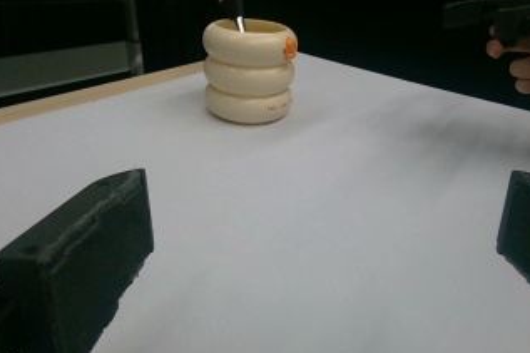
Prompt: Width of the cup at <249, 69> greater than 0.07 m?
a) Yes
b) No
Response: a

